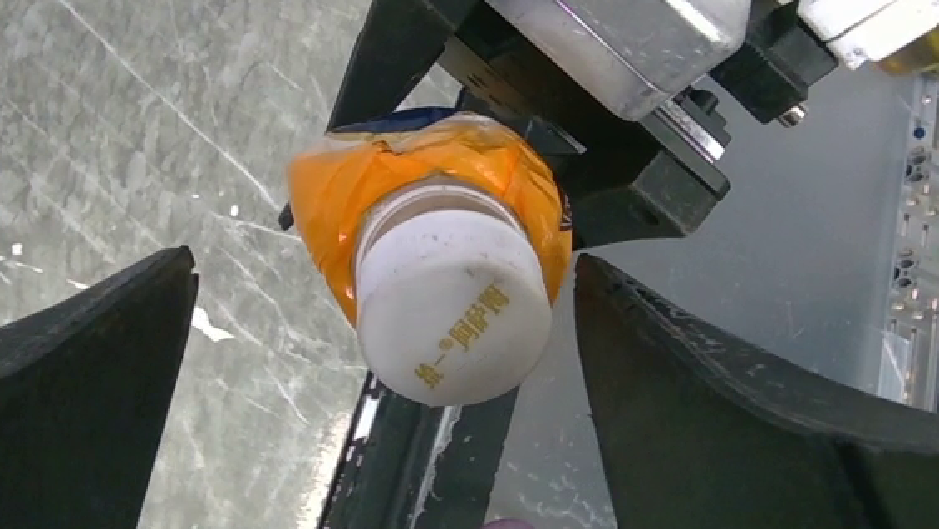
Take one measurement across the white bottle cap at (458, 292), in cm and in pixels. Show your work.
Physical size ≈ 3.1 cm
Edges: (357, 296), (546, 290)
Apparent size = √((546 - 357)² + (296 - 290)²) = 189 px
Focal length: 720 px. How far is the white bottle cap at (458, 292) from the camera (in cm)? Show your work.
Distance = focal length × physical size / apparent size = 720 × 3.1 / 189 = 11.8 cm
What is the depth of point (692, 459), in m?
0.09
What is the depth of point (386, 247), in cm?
11.9
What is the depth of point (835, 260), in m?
0.72
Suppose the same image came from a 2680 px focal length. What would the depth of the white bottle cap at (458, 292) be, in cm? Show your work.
Distance = focal length × physical size / apparent size = 2680 × 3.1 / 189 = 44.0 cm
